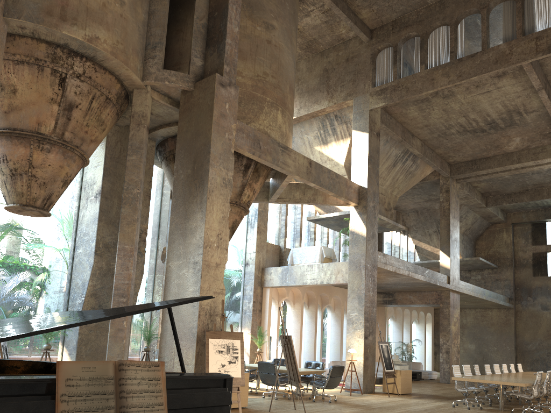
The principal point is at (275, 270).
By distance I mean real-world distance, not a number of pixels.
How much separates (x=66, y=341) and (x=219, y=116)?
6.30 m

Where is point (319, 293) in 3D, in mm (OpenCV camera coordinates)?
(1826, 956, 19689)

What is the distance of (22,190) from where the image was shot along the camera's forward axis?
8829 mm

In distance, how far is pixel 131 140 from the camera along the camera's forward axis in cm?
945

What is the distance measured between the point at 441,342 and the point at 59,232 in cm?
3839

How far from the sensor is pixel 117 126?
11399mm

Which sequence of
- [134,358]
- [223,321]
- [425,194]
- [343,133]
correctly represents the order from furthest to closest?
[134,358], [425,194], [343,133], [223,321]

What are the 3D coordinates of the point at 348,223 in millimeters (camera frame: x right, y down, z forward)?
(2941, -1860, 18933)

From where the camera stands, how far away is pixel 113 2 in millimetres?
8596

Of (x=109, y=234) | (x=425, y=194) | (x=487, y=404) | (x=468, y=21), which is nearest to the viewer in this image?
(x=109, y=234)

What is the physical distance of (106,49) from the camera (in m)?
8.43

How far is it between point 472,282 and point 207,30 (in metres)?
23.3

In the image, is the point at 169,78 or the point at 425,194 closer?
the point at 169,78

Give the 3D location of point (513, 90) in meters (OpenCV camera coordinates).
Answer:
(7.29, -5.52, 14.48)

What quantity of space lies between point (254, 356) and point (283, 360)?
326cm

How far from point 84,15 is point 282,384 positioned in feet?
28.3

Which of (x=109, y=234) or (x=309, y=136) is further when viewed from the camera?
(x=309, y=136)

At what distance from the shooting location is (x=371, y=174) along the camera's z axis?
14.8m

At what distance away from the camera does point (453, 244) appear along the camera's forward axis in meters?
20.4

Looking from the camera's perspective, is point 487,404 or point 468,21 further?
point 468,21

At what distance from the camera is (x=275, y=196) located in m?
14.2

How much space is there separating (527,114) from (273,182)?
9072 mm

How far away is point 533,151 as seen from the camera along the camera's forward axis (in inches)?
728
